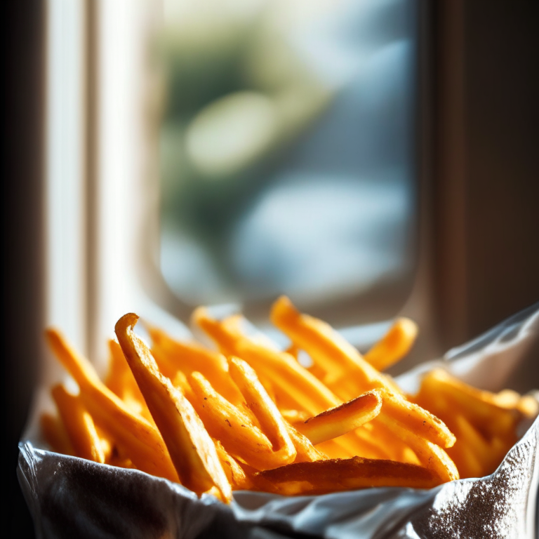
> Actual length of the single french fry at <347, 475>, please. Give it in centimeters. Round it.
6 centimeters
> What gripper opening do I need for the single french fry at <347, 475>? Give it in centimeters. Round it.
1 centimeter
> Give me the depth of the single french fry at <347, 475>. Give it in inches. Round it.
11 inches
